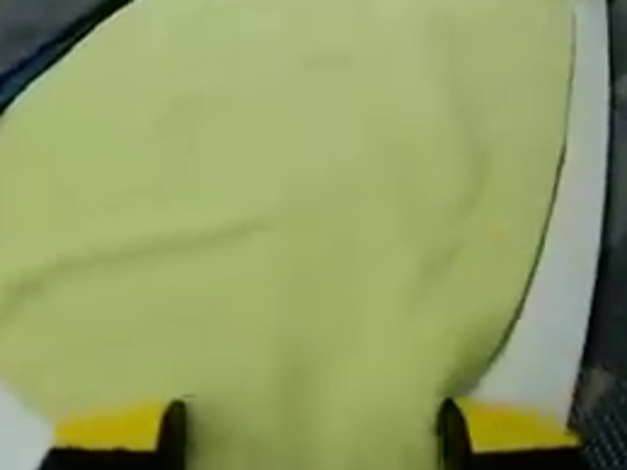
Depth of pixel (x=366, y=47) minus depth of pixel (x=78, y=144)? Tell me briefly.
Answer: Depth-wise, pixel (x=366, y=47) exceeds pixel (x=78, y=144) by 3.2 cm.
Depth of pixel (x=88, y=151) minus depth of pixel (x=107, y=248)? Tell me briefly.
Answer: Depth-wise, pixel (x=88, y=151) exceeds pixel (x=107, y=248) by 2.6 cm.
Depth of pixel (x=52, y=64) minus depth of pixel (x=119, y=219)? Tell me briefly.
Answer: Depth-wise, pixel (x=52, y=64) exceeds pixel (x=119, y=219) by 5.5 cm.
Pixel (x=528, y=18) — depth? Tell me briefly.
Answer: The estimated depth of pixel (x=528, y=18) from the camera is 23.7 cm.
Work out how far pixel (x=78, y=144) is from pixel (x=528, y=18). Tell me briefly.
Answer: The estimated distance from pixel (x=528, y=18) to pixel (x=78, y=144) is 23.0 cm.
